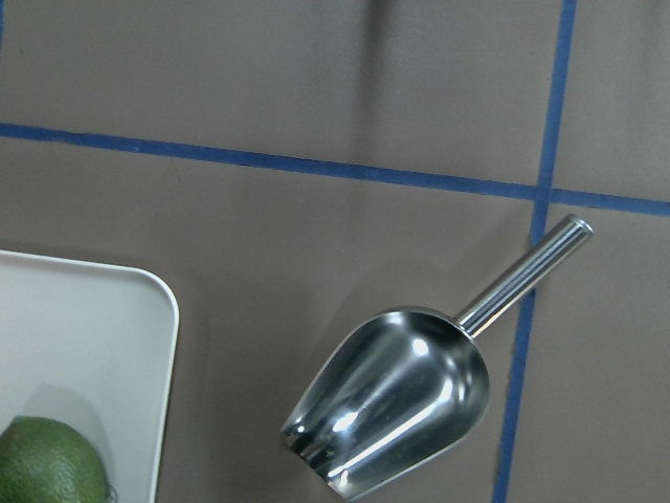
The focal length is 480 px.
farther item, the spot at (187, 431) vs the spot at (508, 275) - The spot at (187, 431).
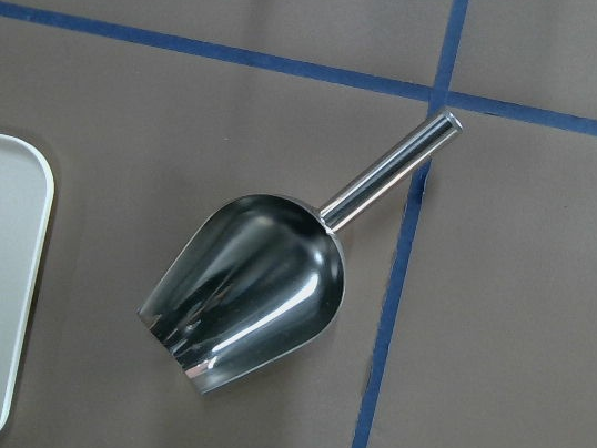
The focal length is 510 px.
farther item, the spot at (134, 430) vs the spot at (320, 252) - The spot at (134, 430).
